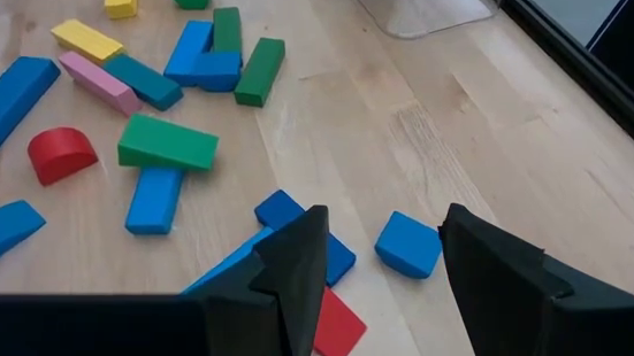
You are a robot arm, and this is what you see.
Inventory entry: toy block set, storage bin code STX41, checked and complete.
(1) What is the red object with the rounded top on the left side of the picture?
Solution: It is a red toy block with a curved, half-round shape.
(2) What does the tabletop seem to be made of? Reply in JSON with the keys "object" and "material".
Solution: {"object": "tabletop", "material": "wood"}
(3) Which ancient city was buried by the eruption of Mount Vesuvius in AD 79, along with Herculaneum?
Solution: The city of Pompeii was buried by that eruption.
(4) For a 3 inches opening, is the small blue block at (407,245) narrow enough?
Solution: yes
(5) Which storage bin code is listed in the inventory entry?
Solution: STX41
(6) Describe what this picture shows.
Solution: Colourful toy blocks are scattered over a pale wooden surface, with the two black fingers of a gripper reaching in from the bottom.
